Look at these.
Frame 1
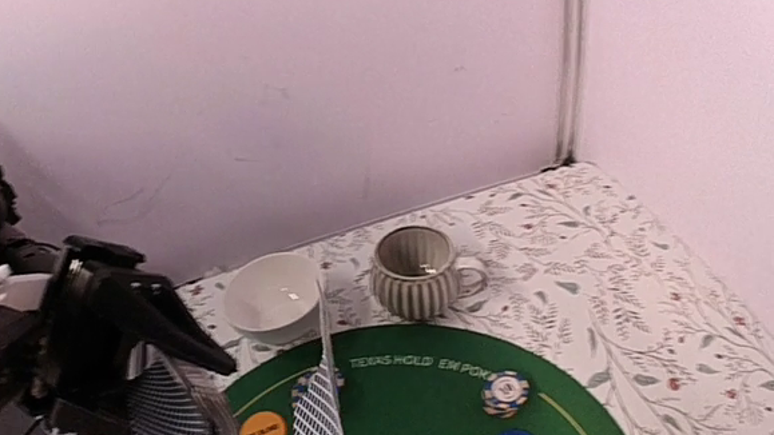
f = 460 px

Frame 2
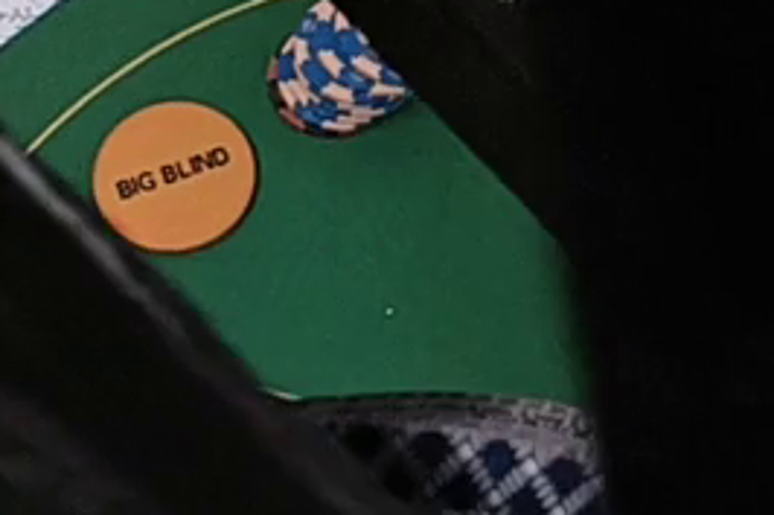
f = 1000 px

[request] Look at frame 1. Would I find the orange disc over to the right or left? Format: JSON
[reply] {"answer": "left"}
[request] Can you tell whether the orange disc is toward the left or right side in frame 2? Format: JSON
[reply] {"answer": "left"}
